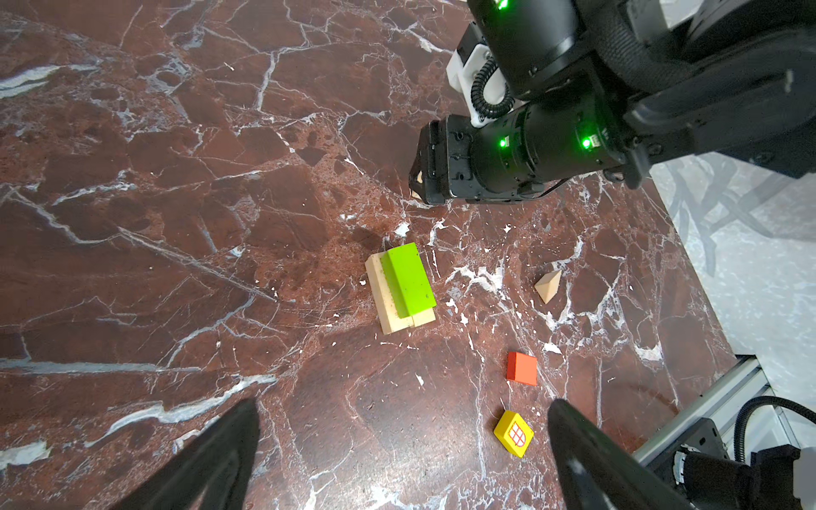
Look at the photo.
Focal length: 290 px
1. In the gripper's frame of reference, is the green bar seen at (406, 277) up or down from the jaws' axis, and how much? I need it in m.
down: 0.049 meters
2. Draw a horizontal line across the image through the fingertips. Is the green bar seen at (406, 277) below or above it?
above
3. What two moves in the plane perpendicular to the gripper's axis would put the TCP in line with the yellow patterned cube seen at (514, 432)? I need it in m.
right: 0.118 meters / down: 0.208 meters
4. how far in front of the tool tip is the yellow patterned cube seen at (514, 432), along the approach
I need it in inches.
5.1 inches
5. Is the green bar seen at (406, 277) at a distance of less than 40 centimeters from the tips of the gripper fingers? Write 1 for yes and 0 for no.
1
